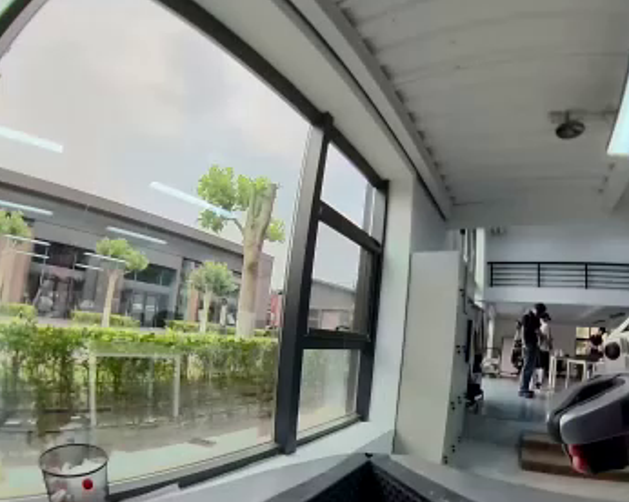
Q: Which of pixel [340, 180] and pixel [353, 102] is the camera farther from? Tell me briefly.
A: Pixel [340, 180] is further away.
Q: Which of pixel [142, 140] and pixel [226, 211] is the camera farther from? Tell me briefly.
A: Pixel [226, 211] is further away.
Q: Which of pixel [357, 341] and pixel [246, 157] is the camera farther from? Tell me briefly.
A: Pixel [357, 341] is further away.
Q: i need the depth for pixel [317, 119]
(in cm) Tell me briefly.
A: Approximately 168 centimetres.
